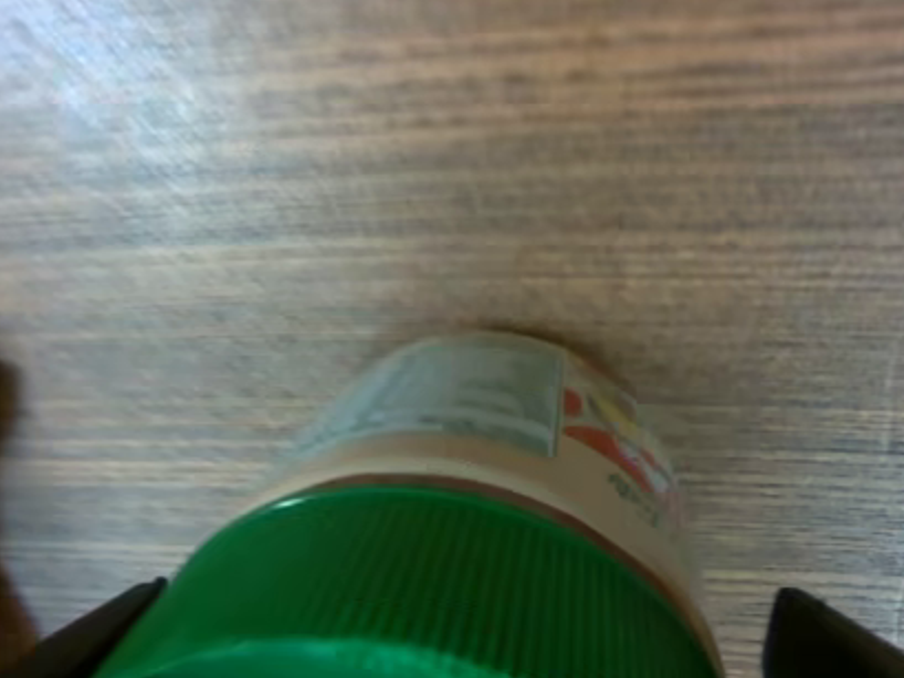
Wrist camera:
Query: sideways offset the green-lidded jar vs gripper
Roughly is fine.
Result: 2 mm left, more or less.
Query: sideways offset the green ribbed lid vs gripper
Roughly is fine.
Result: 5 mm left, more or less.
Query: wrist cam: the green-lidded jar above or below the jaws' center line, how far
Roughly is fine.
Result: Nudge it 30 mm up.
